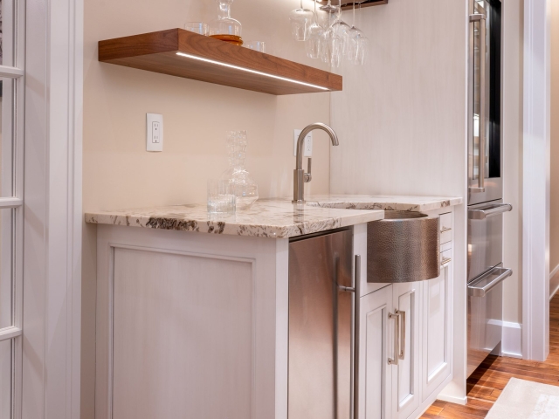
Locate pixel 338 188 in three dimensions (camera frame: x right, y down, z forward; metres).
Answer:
(0.30, -0.11, 2.84)

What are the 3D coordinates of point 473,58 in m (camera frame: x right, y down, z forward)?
(0.90, -0.69, 2.57)

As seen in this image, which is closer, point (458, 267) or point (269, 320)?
point (269, 320)

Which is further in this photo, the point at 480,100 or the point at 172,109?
the point at 480,100

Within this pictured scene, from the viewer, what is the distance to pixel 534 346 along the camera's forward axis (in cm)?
308

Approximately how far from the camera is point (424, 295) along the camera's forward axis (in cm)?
220

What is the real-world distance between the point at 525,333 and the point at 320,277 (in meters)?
2.13

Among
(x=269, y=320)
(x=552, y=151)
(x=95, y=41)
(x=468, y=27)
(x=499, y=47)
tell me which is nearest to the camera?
(x=269, y=320)

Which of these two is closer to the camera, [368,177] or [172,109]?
[172,109]

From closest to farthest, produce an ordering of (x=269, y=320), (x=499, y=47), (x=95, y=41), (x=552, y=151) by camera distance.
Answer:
1. (x=269, y=320)
2. (x=95, y=41)
3. (x=499, y=47)
4. (x=552, y=151)

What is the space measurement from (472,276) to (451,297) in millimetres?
191

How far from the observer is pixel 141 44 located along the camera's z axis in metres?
1.49

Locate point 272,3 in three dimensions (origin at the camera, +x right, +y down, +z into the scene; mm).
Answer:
(-31, -856, 2324)

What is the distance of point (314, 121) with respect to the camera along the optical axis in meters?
2.67

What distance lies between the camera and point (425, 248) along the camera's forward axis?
5.91ft

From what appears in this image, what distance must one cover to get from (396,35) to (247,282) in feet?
5.82

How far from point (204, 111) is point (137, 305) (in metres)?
0.79

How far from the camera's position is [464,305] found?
253cm

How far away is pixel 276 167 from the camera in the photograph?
2.42 m

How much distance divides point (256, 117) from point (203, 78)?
0.40m

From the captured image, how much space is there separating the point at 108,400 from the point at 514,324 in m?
2.41

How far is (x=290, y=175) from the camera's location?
2525 mm

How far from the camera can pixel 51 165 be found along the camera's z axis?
1451 millimetres
